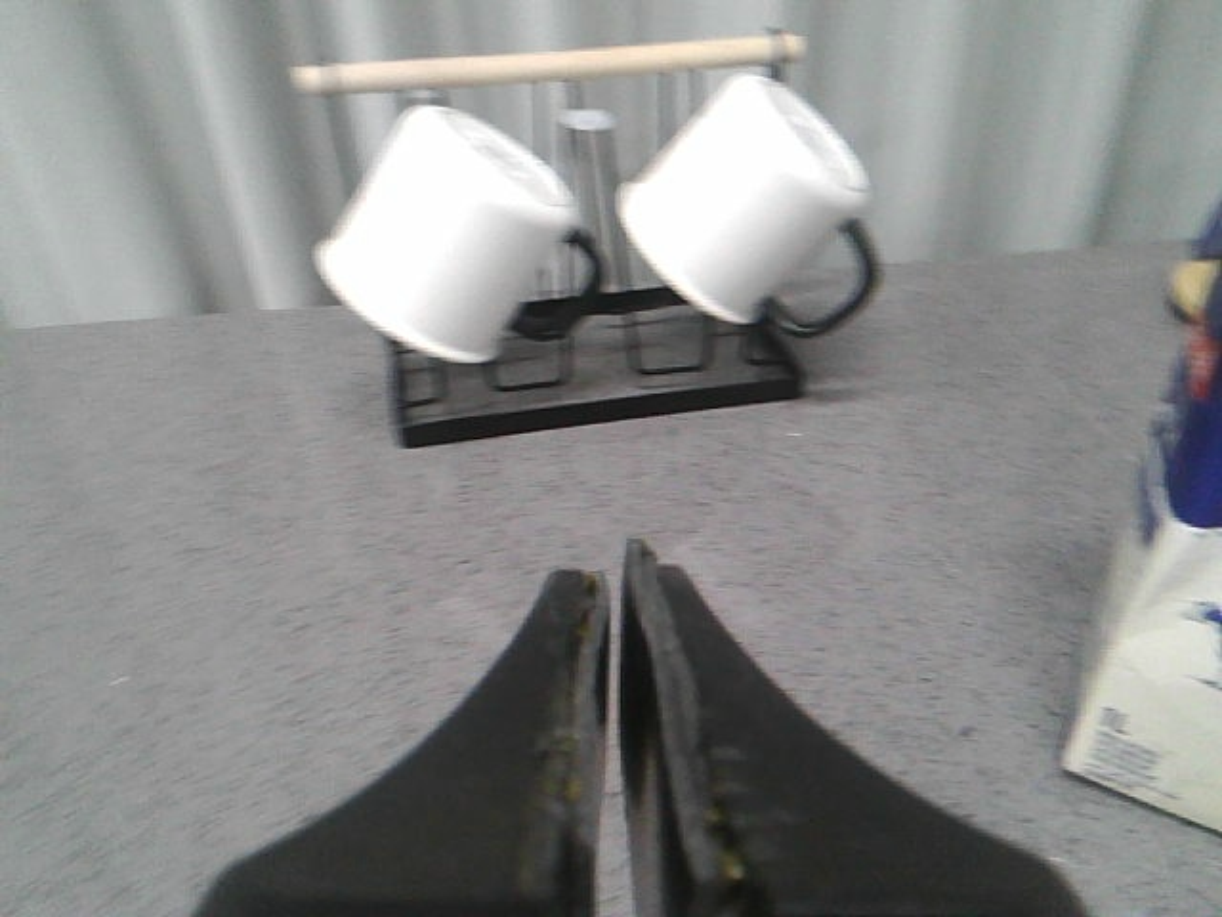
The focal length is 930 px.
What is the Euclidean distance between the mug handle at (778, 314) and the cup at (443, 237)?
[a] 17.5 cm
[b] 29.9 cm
[a] 17.5 cm
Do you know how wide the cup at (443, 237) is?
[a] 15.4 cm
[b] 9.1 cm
[b] 9.1 cm
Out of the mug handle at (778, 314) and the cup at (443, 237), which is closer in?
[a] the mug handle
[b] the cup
[b] the cup
